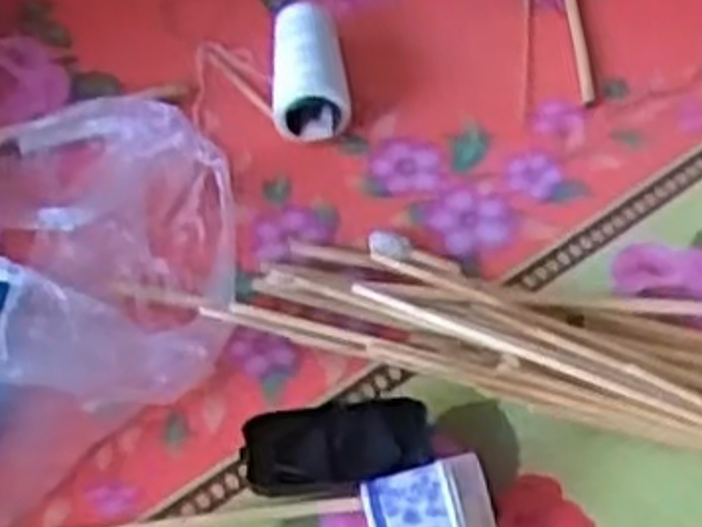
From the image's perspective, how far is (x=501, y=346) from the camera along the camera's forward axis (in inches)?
30.78

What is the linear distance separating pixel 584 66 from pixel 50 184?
39.8cm

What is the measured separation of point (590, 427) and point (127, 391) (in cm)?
27.1

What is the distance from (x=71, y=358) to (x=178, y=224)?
0.518ft

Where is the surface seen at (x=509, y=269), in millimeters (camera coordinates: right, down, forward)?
(105, 4, 855)

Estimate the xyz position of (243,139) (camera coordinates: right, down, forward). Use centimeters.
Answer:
(-7.5, -8.7, 90.6)

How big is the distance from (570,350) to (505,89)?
0.804 ft

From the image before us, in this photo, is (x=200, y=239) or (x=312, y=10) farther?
(x=312, y=10)

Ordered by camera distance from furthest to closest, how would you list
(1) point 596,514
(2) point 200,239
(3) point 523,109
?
1. (3) point 523,109
2. (2) point 200,239
3. (1) point 596,514

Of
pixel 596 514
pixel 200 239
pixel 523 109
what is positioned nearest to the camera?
pixel 596 514

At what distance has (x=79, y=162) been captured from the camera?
34.94 inches

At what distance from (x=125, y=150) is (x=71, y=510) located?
246 millimetres

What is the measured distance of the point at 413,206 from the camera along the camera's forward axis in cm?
88.4

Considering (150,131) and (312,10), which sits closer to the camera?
(150,131)

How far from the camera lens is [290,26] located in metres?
0.937

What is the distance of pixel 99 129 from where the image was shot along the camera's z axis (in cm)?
87.8

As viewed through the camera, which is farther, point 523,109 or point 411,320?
point 523,109

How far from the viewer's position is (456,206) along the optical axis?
2.918ft

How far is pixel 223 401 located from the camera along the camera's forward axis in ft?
2.608

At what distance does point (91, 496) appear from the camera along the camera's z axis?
2.469 ft

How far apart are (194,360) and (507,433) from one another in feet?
0.627

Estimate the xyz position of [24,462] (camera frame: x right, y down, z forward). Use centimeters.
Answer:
(-19.0, 11.6, 75.3)

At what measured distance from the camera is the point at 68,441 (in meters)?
0.764
